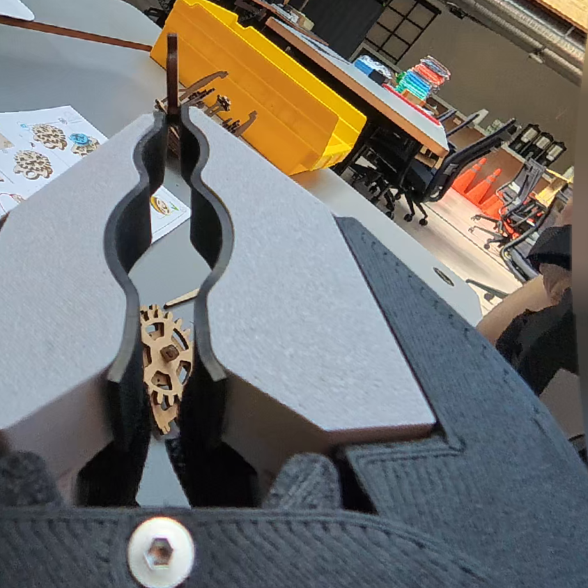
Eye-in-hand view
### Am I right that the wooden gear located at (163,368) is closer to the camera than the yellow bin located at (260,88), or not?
Yes

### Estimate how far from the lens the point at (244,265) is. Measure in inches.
3.5

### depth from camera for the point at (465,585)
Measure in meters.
0.059

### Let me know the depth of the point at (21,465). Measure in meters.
0.061

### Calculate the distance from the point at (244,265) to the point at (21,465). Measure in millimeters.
41

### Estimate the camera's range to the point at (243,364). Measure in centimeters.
7.5

